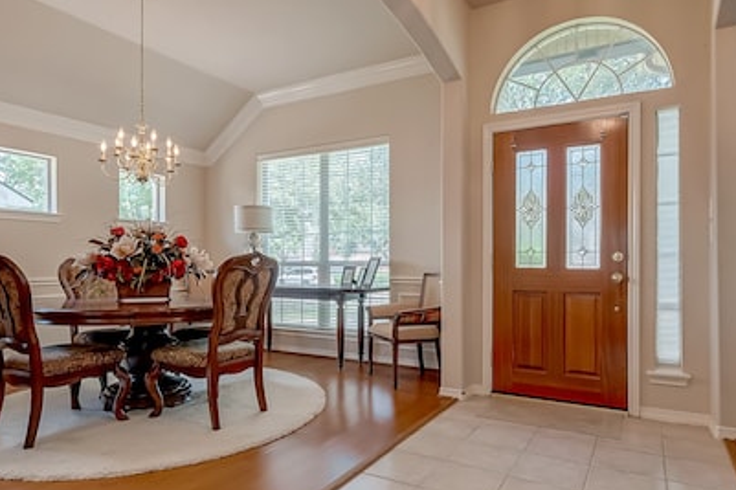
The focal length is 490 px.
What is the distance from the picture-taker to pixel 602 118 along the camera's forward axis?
11.2ft

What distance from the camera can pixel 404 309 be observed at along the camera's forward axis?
427 centimetres

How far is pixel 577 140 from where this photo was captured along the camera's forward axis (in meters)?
3.50

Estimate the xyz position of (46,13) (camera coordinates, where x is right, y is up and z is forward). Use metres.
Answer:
(-2.54, 1.82, 3.95)

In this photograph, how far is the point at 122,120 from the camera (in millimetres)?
5223

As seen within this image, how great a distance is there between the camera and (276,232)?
571 centimetres

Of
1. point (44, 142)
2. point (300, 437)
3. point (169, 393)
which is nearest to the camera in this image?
point (300, 437)

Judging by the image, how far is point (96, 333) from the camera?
11.3ft

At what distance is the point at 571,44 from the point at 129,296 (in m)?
3.63

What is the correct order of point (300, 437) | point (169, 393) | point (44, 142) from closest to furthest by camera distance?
point (300, 437) → point (169, 393) → point (44, 142)

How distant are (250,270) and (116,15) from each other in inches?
99.8

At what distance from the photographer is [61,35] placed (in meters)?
4.16

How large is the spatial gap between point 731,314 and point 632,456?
1073 mm

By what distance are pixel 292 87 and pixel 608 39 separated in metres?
3.23

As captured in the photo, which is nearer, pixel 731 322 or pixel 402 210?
pixel 731 322

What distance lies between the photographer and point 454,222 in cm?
372

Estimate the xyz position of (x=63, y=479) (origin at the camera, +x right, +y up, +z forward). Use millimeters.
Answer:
(-1454, -1125, 2245)

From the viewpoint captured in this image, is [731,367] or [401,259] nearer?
[731,367]

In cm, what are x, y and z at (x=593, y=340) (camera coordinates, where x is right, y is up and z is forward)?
(159, -68, 339)

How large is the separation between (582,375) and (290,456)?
2.14m

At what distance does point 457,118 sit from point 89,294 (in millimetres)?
3333

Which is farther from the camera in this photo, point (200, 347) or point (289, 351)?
point (289, 351)

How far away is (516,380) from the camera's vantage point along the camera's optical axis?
3.64 metres
